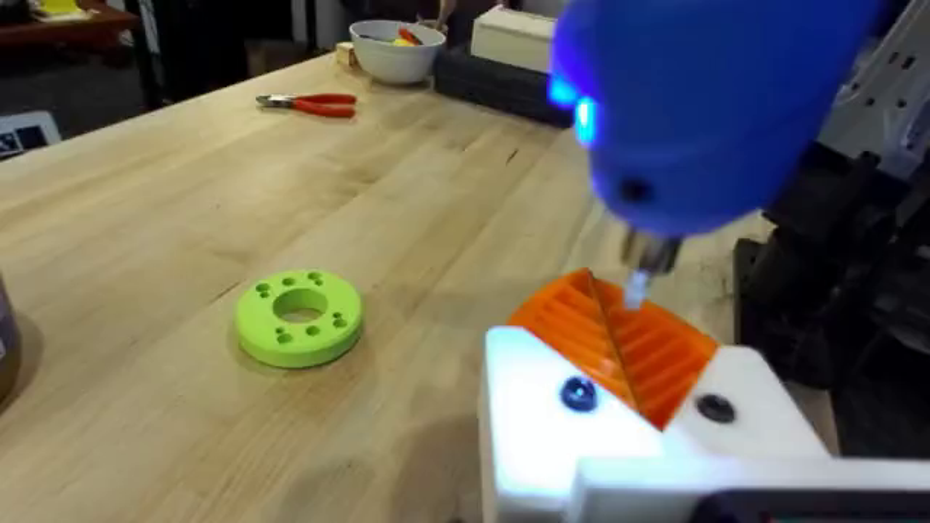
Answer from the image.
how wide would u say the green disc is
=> Roughly 0.085 meters.
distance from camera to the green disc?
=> Roughly 0.359 meters.
